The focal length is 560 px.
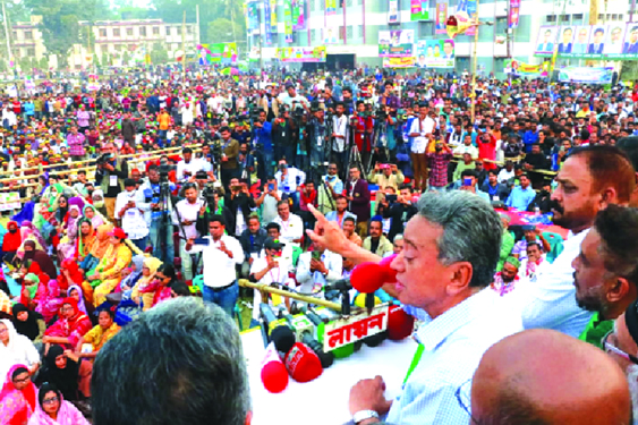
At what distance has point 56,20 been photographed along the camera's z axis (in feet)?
211

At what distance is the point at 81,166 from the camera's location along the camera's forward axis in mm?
12872

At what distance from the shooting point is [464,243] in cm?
162

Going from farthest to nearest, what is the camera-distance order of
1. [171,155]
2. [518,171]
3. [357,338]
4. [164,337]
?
1. [171,155]
2. [518,171]
3. [357,338]
4. [164,337]

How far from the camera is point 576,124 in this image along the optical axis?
1252cm

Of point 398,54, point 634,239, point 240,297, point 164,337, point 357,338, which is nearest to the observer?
point 164,337

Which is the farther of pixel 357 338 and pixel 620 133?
pixel 620 133

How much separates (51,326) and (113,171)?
378cm

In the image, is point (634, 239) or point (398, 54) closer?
point (634, 239)

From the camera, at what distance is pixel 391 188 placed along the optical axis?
26.1 ft

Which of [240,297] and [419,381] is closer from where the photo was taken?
[419,381]

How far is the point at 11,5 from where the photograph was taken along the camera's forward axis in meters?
69.3

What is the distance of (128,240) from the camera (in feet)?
23.3

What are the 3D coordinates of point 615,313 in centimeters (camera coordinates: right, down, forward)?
(92, 31, 176)

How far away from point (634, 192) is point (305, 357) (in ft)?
5.29

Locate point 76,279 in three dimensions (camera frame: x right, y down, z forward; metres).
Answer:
(-2.88, 0.80, 6.67)

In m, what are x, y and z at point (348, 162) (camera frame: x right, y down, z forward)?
(0.51, -0.86, 9.76)

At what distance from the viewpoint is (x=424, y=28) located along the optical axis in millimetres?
35278

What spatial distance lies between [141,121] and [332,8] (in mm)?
26626

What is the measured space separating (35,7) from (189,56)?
22778 mm

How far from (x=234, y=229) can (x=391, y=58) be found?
24710 millimetres

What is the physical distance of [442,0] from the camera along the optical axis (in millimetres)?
32289

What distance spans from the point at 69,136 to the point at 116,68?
4500cm
